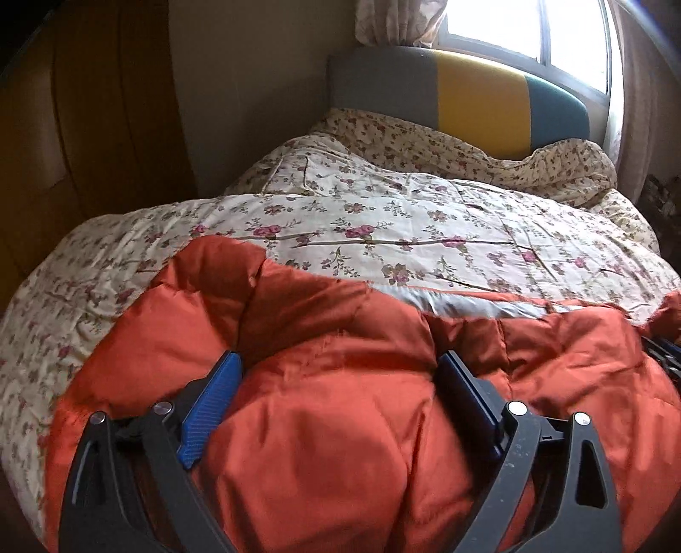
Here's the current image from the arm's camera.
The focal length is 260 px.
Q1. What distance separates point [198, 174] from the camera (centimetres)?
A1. 139.2 cm

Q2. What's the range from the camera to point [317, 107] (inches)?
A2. 41.0 in

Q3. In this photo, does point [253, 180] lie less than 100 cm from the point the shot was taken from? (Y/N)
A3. Y

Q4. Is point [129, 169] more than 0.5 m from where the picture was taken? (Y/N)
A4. Y

